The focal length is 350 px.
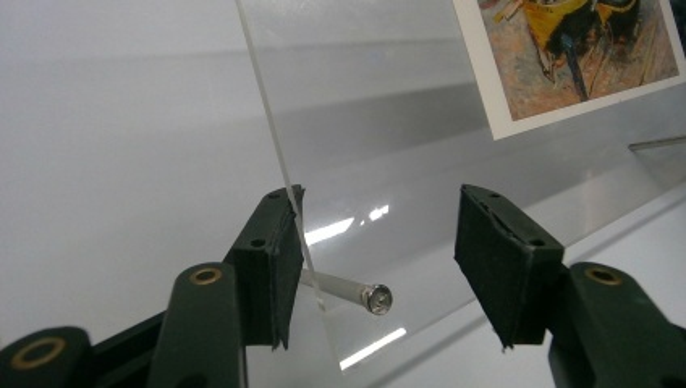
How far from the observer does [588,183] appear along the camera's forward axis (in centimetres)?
24.6

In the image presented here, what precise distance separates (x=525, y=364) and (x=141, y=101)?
226 mm

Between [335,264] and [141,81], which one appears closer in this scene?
[335,264]

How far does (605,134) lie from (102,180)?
35.5 cm

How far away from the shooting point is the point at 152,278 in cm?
13.5

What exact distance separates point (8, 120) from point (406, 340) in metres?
0.20

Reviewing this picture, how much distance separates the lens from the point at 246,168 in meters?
0.17

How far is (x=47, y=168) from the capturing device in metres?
0.15

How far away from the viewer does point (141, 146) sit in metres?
0.17

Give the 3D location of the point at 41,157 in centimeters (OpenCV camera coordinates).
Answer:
(-13.1, -1.6, 15.1)

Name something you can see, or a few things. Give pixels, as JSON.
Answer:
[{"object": "small metal pin", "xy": [356, 291]}]

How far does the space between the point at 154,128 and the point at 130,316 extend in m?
0.09

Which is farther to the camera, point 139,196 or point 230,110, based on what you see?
point 230,110

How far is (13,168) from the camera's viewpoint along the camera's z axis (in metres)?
0.14

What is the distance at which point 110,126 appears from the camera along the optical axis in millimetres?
168

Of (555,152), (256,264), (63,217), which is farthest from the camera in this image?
(555,152)

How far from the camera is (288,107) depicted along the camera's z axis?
0.21 m

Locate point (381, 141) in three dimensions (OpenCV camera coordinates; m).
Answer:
(0.023, -0.032, 0.210)
